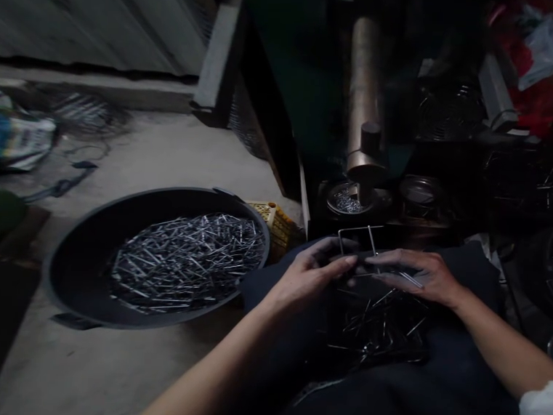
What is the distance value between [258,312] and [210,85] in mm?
356

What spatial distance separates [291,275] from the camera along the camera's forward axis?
289 mm

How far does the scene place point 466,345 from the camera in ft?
0.83

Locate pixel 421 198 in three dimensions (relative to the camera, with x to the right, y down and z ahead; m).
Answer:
(0.501, -0.054, 0.731)

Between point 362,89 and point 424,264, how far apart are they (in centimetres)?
27.0

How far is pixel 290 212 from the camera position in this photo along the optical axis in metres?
1.10

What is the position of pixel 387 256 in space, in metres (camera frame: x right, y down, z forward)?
(0.132, 0.084, 0.267)

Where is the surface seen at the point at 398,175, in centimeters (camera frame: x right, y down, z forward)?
(37.7, -15.0, 69.3)

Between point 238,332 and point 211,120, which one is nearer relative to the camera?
point 238,332

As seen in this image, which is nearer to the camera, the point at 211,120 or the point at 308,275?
the point at 308,275

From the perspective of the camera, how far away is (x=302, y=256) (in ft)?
1.00

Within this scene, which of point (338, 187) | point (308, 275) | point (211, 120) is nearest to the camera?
point (308, 275)

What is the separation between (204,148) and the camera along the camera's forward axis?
1.35 meters

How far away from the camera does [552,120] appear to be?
44.1 cm

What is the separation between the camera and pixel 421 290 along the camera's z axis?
9.41 inches

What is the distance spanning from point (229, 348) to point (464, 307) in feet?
0.94

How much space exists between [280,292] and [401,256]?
0.504 feet

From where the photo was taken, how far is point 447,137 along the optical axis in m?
0.43

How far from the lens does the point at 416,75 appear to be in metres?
0.40

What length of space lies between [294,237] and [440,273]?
0.85 metres

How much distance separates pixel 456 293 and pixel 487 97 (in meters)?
0.37

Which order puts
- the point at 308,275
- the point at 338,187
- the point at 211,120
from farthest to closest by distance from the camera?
the point at 338,187 > the point at 211,120 > the point at 308,275
